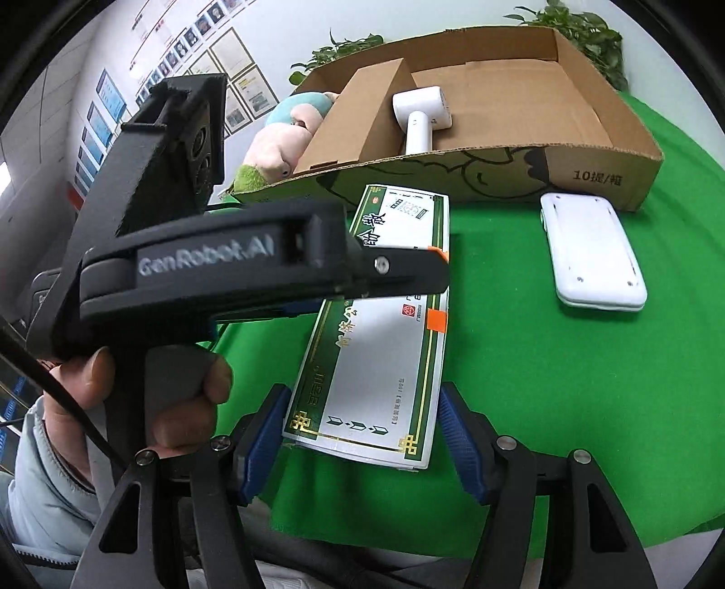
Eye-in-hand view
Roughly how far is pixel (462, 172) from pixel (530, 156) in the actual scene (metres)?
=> approximately 0.058m
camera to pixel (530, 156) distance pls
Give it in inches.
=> approximately 6.0in
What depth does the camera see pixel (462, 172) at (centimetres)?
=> approximately 18.7cm
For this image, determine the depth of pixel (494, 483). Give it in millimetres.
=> approximately 62mm
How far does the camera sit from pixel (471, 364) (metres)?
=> approximately 0.147m
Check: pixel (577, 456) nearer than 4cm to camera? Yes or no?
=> no
